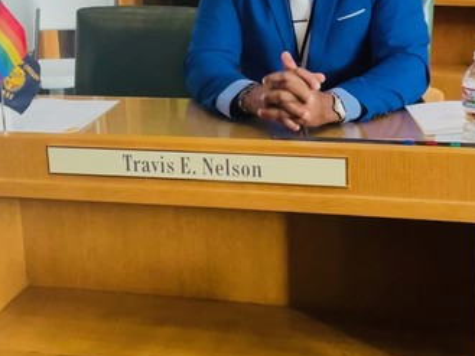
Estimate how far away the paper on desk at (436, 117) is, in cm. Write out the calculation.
Edges: (409, 115), (464, 109)
True size ≈ 11.4 cm
Apparent size = √((464 - 409)² + (115 - 109)²) = 55 px
Focal length ≈ 860 px
Distance = focal length × true size / apparent size = 860 × 11.4 / 55 = 178.3 cm
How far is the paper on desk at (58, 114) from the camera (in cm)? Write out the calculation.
Edges: (12, 128), (117, 101)
True size ≈ 24.1 cm
Apparent size = √((117 - 12)² + (128 - 101)²) = 108 px
Distance = focal length × true size / apparent size = 860 × 24.1 / 108 = 191.9 cm
